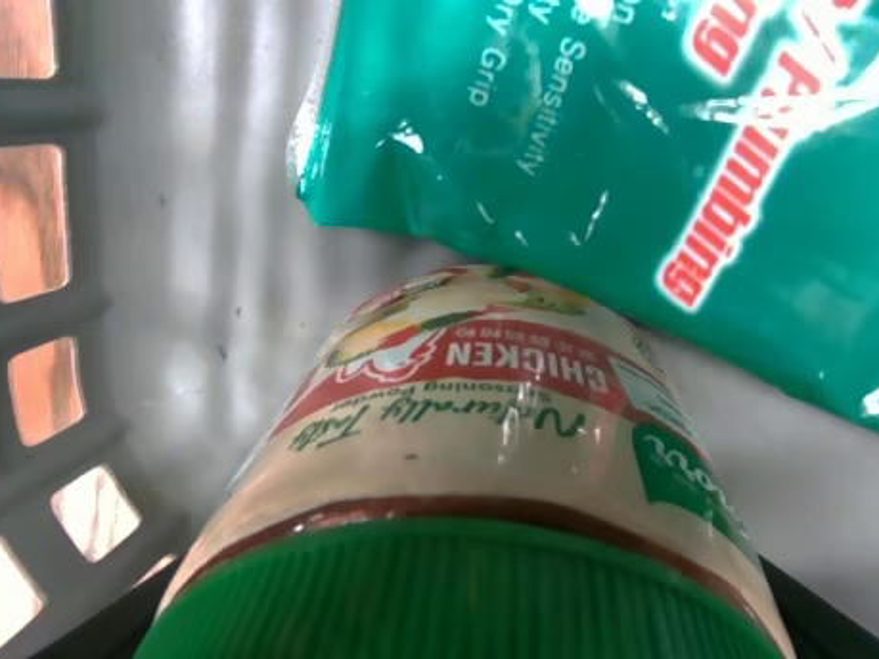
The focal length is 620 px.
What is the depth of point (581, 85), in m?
0.088
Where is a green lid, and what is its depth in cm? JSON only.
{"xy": [426, 602], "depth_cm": 5.0}
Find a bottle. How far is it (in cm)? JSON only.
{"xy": [473, 535], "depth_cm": 5.4}
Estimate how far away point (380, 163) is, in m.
0.101
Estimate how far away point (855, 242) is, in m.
0.087
